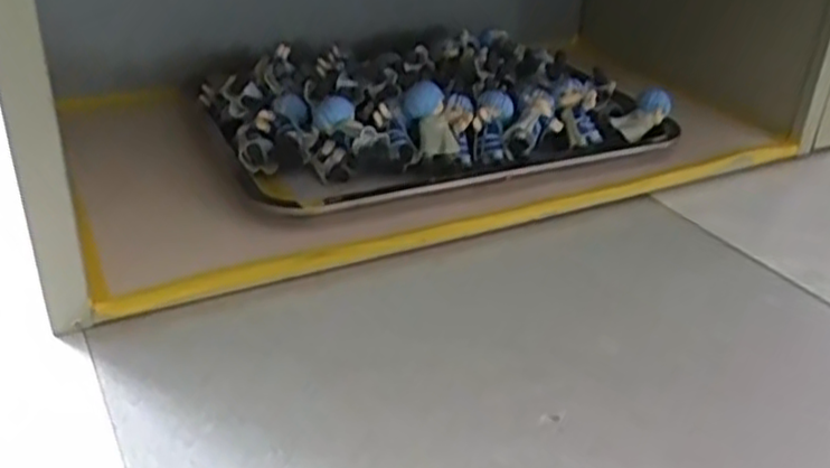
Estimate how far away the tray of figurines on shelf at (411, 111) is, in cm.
63.3
